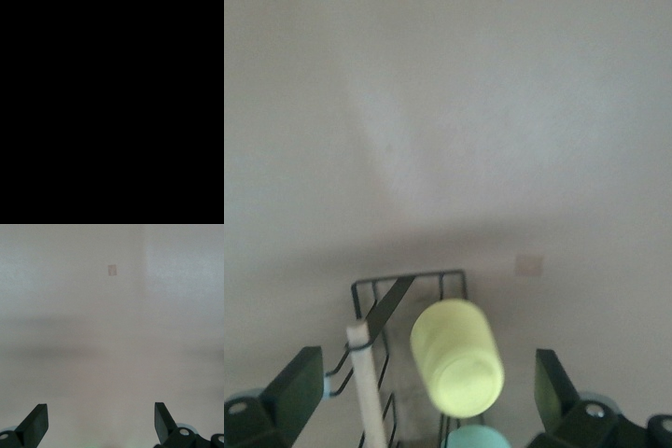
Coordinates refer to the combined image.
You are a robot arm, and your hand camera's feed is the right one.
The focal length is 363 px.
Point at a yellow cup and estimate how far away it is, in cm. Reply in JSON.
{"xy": [456, 354], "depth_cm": 26.8}
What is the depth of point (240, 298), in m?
0.438
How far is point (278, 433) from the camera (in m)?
0.093
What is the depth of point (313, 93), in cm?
39.9
